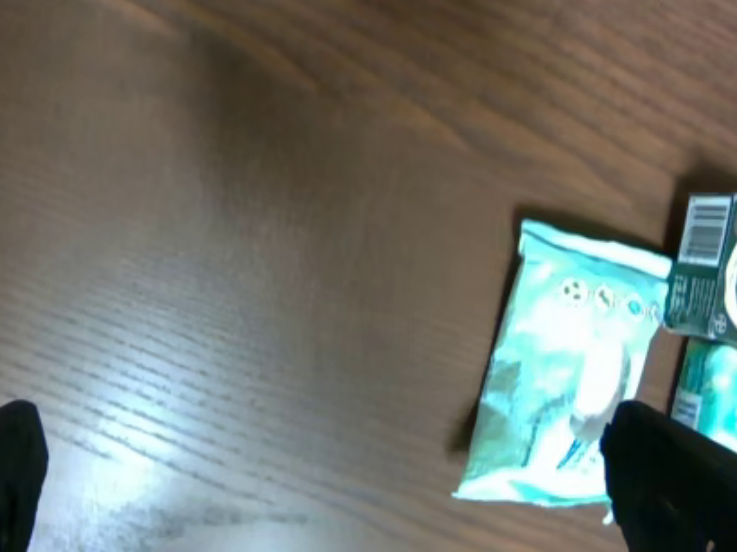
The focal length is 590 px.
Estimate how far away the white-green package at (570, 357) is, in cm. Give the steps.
Physical span ~ 11.6 cm
Endpoints: (534, 503), (599, 241)
Span in the image = sqrt((599 - 534)**2 + (503 - 241)**2) = 270 px
Distance from the camera = focal length * physical span / span in the image = 590 * 11.6 / 270 = 25.3 cm
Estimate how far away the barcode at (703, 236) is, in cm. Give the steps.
Physical span ~ 3.1 cm
Endpoints: (698, 264), (711, 197)
Span in the image = sqrt((711 - 698)**2 + (264 - 197)**2) = 68 px
Distance from the camera = focal length * physical span / span in the image = 590 * 3.1 / 68 = 26.9 cm
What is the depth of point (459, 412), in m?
0.268
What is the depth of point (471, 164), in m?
0.264
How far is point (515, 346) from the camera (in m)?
0.254
